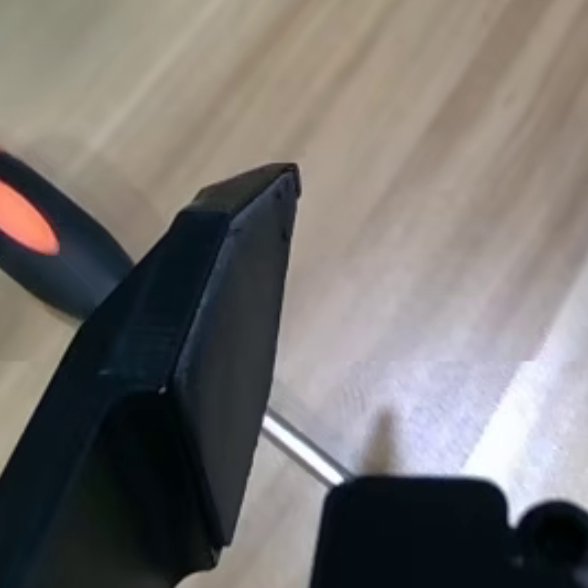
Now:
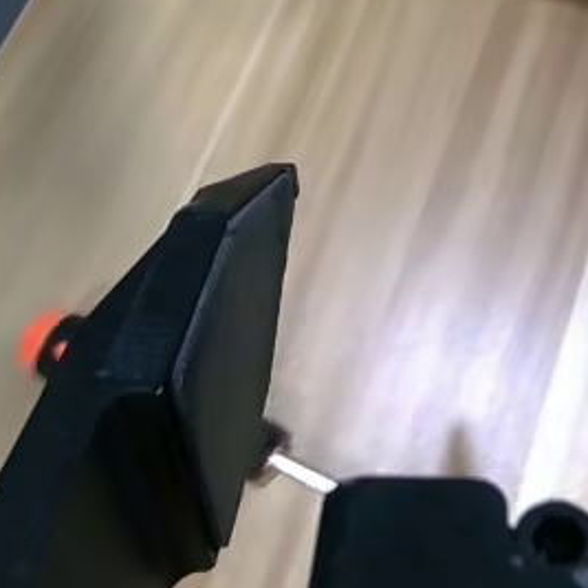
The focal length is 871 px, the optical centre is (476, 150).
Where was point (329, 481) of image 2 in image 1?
hidden
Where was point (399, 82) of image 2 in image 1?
out of view
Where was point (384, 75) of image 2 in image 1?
out of view
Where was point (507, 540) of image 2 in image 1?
on the gripper
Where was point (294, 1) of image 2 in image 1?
out of view
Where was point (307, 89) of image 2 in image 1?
out of view
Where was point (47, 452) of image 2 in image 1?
on the gripper
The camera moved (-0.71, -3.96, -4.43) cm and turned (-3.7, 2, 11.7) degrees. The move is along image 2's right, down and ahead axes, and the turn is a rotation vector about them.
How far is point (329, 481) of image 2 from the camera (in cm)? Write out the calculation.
Match in image 1: hidden, so can't triangulate
Estimated depth ≈ 26.0 cm
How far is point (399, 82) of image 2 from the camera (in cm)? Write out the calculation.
Match in image 1: out of view, so can't triangulate
Estimated depth ≈ 31.0 cm
